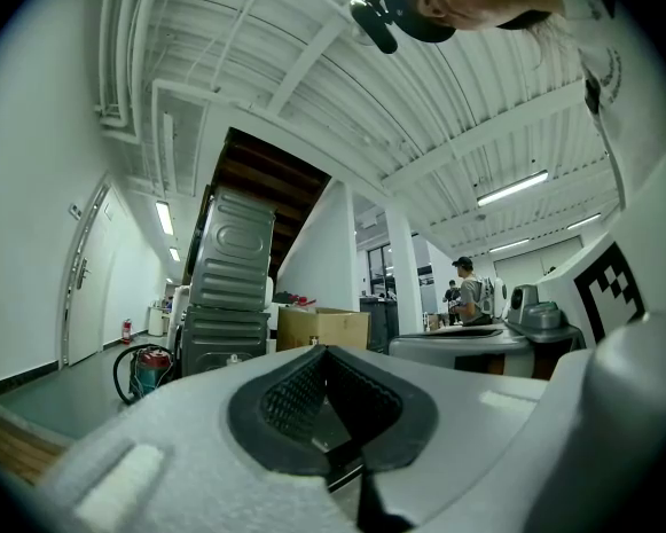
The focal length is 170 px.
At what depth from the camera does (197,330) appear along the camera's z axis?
66.0cm

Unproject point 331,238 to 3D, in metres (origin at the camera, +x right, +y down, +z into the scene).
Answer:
(-0.010, -0.264, 1.643)

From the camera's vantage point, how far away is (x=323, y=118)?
113.8 centimetres

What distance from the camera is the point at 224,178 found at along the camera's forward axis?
4.284 ft

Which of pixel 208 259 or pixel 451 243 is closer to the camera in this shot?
pixel 208 259

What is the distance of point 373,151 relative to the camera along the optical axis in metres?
1.49

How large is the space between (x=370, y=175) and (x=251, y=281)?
1.55 metres

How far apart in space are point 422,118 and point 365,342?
1828 mm

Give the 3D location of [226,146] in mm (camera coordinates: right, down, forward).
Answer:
(-845, -973, 1079)

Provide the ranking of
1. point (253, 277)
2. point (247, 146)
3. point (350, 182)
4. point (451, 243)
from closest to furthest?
point (253, 277)
point (247, 146)
point (350, 182)
point (451, 243)

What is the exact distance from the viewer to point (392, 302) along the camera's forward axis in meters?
1.87

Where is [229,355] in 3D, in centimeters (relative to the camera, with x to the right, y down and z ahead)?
(-51.5, 45.6, 73.6)

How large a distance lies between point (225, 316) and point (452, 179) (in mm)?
2640

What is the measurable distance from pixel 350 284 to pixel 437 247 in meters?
3.02

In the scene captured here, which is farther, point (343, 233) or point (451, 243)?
point (451, 243)

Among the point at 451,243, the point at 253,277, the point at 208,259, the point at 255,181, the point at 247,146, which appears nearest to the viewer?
the point at 208,259

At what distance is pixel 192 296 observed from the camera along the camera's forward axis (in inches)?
26.47

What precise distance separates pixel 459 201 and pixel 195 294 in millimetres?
3162

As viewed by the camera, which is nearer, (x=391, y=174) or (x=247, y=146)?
(x=247, y=146)

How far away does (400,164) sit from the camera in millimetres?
1651

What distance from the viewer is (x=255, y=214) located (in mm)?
980

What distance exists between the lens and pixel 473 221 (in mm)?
2408

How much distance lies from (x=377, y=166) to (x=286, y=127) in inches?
41.48
